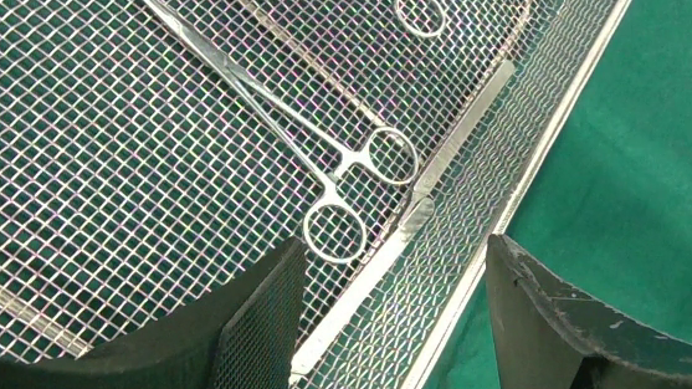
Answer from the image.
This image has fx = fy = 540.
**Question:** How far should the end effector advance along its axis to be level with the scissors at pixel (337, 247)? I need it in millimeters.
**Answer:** 54

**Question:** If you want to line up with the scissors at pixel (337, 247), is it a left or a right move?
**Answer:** left

